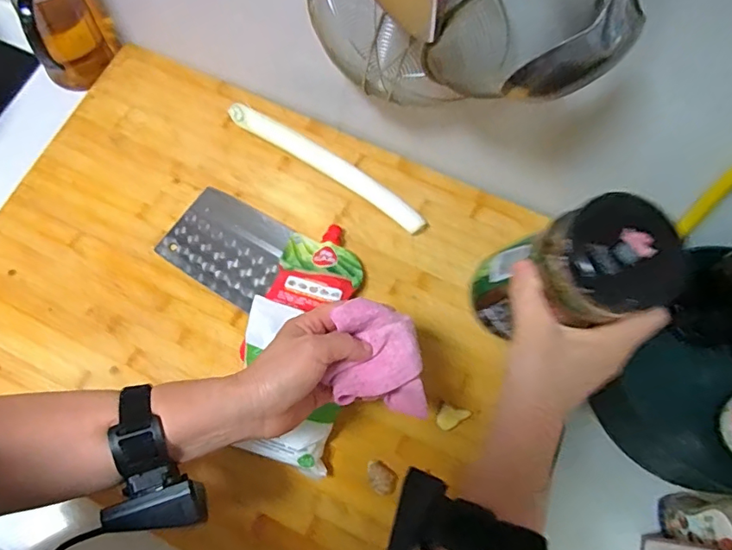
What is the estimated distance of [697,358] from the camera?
0.615 metres

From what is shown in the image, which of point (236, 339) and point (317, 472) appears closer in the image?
point (317, 472)

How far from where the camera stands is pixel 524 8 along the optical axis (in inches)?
15.69

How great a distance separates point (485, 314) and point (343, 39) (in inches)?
12.06

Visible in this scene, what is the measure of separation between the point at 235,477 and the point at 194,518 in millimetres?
157

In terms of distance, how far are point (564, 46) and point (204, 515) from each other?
0.399 metres

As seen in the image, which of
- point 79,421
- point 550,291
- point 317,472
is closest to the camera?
point 79,421

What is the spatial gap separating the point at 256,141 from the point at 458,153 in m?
0.244

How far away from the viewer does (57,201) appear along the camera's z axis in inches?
22.35

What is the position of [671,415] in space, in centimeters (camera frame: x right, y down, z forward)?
(33.3, 16.1, 61.2)

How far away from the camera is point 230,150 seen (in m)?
0.631

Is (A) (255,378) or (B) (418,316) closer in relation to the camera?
(A) (255,378)

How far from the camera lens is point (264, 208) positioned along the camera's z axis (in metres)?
0.613

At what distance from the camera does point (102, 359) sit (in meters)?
0.507

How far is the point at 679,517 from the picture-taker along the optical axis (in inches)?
20.87

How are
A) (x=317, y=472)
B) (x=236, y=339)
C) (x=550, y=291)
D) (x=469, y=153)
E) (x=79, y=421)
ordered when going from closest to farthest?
(x=79, y=421), (x=550, y=291), (x=317, y=472), (x=236, y=339), (x=469, y=153)

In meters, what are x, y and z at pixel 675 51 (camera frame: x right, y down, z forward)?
(0.240, -0.175, 0.468)

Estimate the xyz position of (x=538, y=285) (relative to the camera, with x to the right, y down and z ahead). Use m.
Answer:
(0.122, 0.010, 0.396)

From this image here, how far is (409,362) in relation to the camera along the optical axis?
40.3 centimetres

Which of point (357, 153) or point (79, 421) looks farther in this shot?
point (357, 153)

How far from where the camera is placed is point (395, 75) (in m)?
0.487

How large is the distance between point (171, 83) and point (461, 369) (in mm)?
512

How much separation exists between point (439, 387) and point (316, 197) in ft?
0.873
